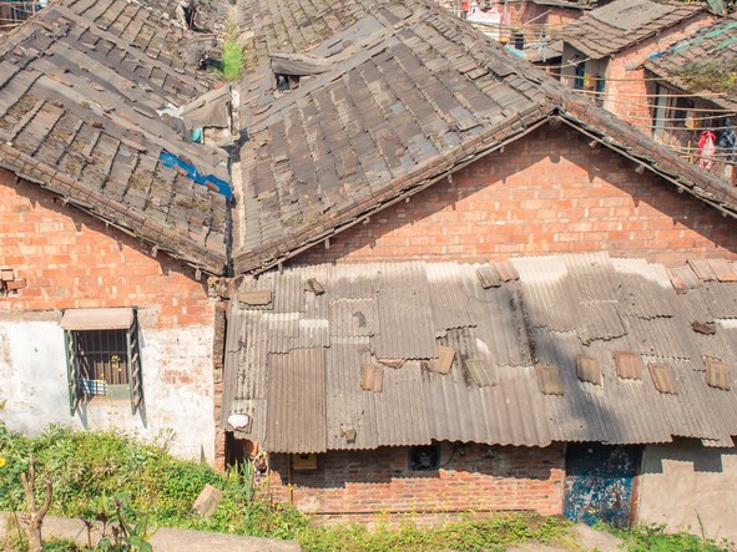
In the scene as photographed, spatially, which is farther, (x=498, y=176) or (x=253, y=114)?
(x=253, y=114)

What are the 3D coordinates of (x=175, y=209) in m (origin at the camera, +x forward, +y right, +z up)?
(11.17, -2.51, 0.85)

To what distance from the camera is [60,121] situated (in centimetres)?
1160

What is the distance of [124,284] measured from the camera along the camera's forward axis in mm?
10503

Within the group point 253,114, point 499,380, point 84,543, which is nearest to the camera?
point 84,543

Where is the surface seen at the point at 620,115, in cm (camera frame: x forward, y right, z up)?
(2450, 656, 431)

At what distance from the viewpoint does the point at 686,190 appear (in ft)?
35.9

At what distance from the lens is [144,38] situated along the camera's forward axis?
19018mm

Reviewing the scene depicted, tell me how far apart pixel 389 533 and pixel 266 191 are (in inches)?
200

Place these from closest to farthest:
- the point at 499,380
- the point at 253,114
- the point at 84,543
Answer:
the point at 84,543, the point at 499,380, the point at 253,114

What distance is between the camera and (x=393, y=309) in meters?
10.6

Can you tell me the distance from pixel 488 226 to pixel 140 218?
4244 millimetres

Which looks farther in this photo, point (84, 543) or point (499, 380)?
point (499, 380)

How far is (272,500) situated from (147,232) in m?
3.45

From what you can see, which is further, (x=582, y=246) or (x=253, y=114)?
(x=253, y=114)

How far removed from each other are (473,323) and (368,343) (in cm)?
125

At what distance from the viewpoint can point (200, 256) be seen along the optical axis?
33.7 feet

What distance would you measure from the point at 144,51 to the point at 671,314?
12.1m

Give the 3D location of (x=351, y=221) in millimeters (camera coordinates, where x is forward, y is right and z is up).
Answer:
(10620, -230, 662)

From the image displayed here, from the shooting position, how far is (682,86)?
21.3 meters

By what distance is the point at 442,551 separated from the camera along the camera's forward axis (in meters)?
10.2

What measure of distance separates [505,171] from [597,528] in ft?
13.9

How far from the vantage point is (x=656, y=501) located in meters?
10.8
